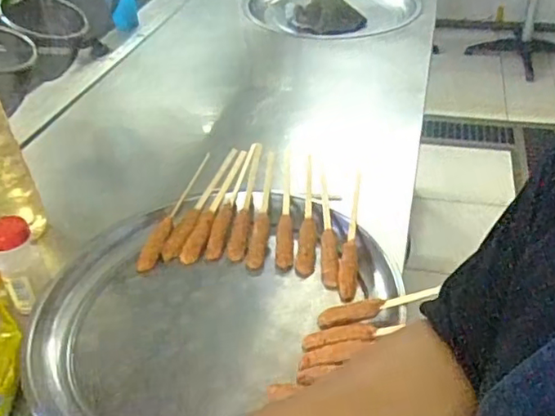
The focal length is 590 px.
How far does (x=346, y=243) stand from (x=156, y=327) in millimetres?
261

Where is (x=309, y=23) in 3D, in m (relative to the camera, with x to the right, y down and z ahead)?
(0.088, -0.505, 1.592)

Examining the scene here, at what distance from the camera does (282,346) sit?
28.46 inches

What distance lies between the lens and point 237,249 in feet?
2.78

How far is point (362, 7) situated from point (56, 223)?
1.04 metres

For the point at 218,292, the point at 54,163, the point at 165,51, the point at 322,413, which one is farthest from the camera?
the point at 165,51

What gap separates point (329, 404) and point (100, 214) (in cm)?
91.4

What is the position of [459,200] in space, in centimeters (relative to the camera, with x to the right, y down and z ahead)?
(74.0, -2.9, 233.5)

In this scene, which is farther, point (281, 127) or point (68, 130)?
point (281, 127)

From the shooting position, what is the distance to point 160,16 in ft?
5.42

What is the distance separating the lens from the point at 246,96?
1306 mm

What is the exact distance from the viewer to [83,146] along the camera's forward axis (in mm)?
1174

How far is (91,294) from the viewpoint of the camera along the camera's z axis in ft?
2.56

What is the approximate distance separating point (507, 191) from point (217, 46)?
143.8 centimetres

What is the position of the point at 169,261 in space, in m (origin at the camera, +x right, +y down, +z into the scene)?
(-0.147, 0.073, 0.845)

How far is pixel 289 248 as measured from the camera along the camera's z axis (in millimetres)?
829

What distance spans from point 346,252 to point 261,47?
85.0cm

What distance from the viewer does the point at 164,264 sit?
844mm

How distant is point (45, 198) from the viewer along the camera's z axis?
114.9 centimetres

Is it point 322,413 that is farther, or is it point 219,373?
point 219,373

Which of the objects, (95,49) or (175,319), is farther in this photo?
(95,49)

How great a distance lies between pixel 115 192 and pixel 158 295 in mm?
475

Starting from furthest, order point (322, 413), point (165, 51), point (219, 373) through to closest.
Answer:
point (165, 51)
point (219, 373)
point (322, 413)
